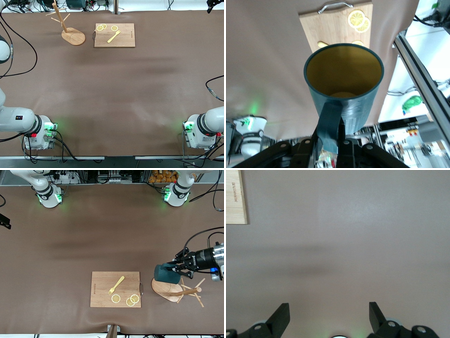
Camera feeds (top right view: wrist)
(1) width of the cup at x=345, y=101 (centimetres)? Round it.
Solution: 7
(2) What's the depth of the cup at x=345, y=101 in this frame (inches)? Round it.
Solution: 5
